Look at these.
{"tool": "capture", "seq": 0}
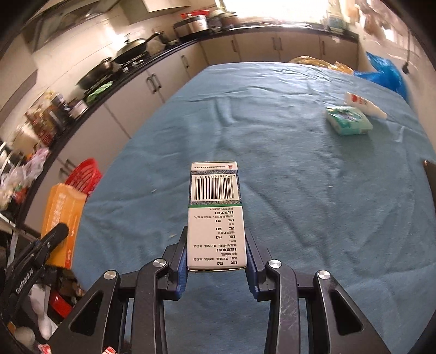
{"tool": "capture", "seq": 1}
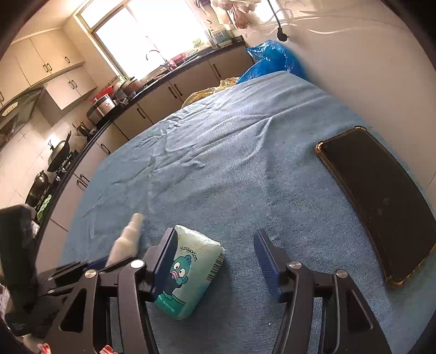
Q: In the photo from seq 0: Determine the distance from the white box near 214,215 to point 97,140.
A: Best guess: 36.9 inches.
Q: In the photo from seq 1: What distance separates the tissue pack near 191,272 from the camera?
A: Maybe 4.6 inches.
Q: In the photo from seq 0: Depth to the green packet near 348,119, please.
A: I'd estimate 6.9 inches.
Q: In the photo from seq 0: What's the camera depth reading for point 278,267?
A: Somewhere near 2.8 inches.
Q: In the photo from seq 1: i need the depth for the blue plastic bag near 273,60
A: Roughly 19.1 inches from the viewpoint.
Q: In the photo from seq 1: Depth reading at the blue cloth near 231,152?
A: About 8.6 inches.
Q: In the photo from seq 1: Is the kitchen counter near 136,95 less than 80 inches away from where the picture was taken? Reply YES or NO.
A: YES
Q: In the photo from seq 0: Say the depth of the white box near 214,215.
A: The camera is 4.0 inches from the white box near 214,215.
